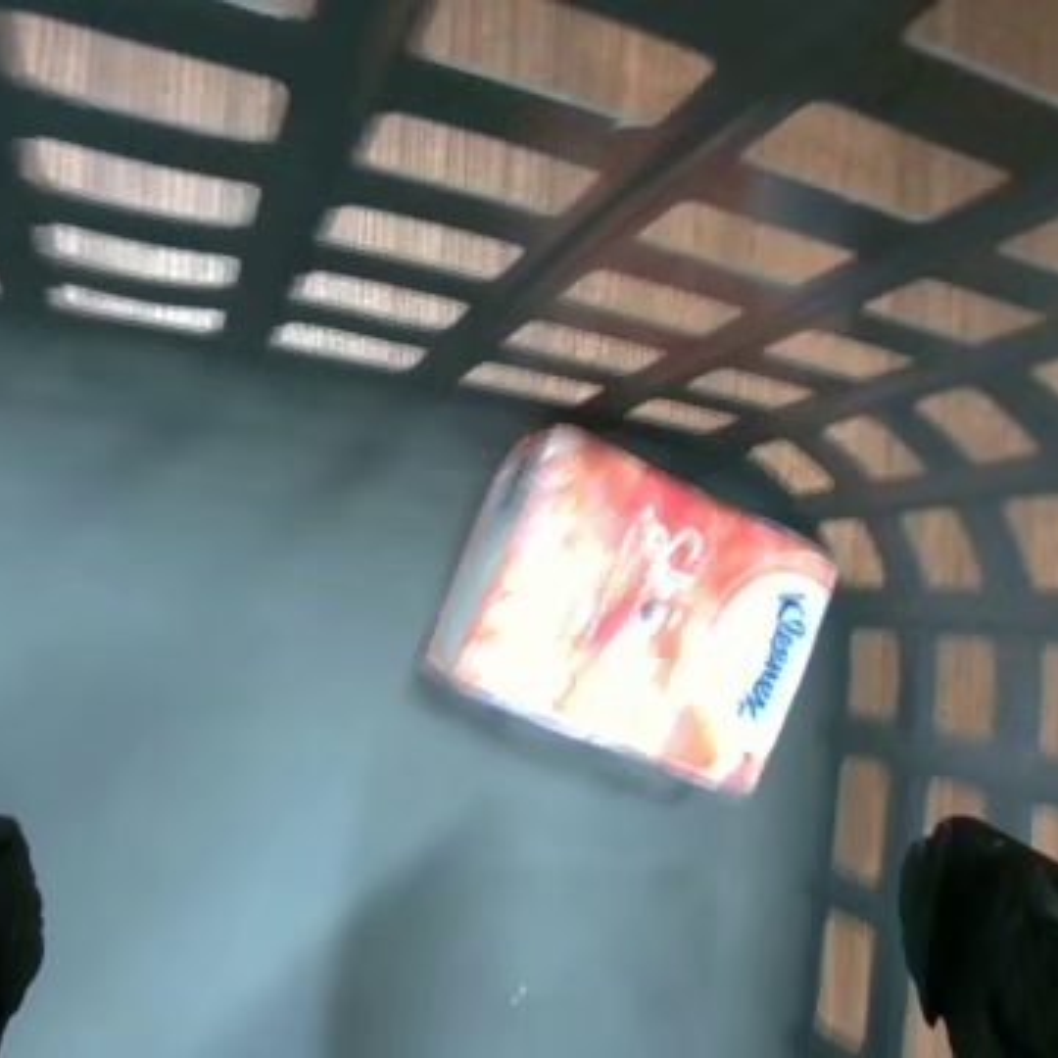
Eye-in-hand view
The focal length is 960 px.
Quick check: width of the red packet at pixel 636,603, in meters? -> roughly 0.074 m
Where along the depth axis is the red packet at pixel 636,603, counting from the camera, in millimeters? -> roughly 187 mm
